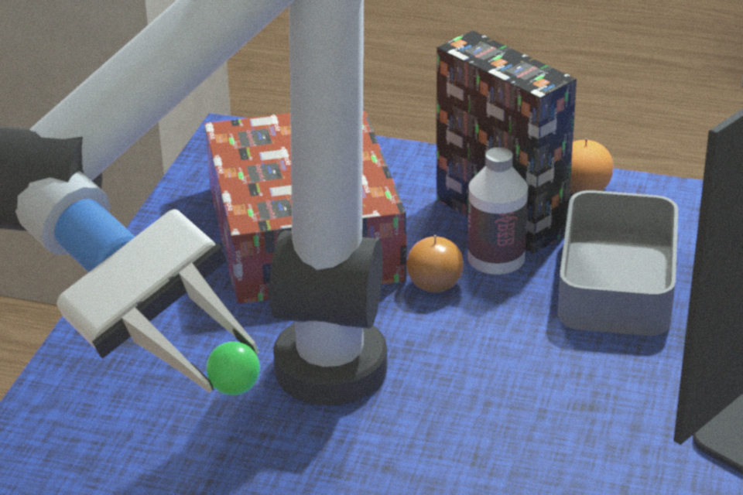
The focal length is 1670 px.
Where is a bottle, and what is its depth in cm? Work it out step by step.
Location: (497, 216)
Endpoints: (495, 273), (499, 148)
Size in pixels = √((499 - 495)² + (273 - 148)²) = 125 px
Real size ≈ 14.9 cm
Depth = focal length · real size / size in pixels = 1670 · 14.9 / 125 = 199.1 cm
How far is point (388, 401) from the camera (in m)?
1.738
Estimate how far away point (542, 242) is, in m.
1.950
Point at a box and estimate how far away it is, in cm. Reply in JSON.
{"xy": [509, 117], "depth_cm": 187.9}
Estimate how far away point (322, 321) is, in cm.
169.6
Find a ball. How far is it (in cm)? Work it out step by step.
Location: (233, 368)
Endpoints: (233, 342), (233, 394)
Size in pixels = 394 - 342 = 52 px
Real size ≈ 4.2 cm
Depth = focal length · real size / size in pixels = 1670 · 4.2 / 52 = 134.9 cm
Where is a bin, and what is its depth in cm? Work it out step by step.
Location: (618, 260)
Endpoints: (562, 257), (675, 267)
Size in pixels = √((675 - 562)² + (267 - 257)²) = 113 px
Real size ≈ 12.9 cm
Depth = focal length · real size / size in pixels = 1670 · 12.9 / 113 = 190.6 cm
